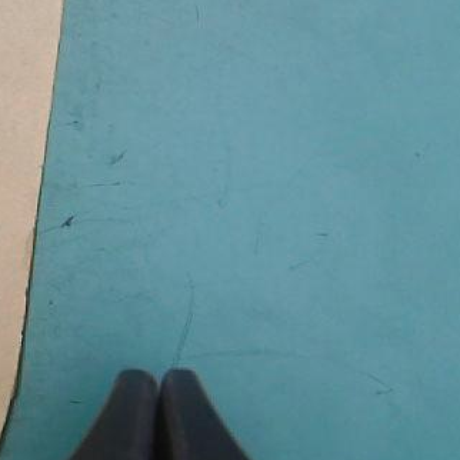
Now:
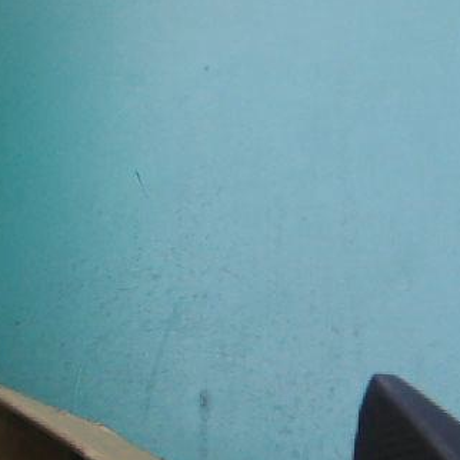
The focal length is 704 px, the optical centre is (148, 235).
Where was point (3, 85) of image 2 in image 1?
out of view
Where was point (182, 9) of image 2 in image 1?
out of view
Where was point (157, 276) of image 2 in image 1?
out of view
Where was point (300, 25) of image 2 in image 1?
out of view
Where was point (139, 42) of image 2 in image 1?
out of view
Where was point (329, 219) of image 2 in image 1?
out of view
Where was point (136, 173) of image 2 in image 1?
out of view
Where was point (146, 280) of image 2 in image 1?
out of view
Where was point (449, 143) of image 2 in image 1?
out of view
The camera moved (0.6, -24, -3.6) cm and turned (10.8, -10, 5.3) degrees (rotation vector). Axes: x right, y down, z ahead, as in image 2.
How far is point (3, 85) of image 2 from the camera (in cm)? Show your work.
In image 1: out of view, so can't triangulate
Estimated depth ≈ 48.9 cm
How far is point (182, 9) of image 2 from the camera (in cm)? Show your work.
In image 1: out of view, so can't triangulate
Estimated depth ≈ 49.2 cm
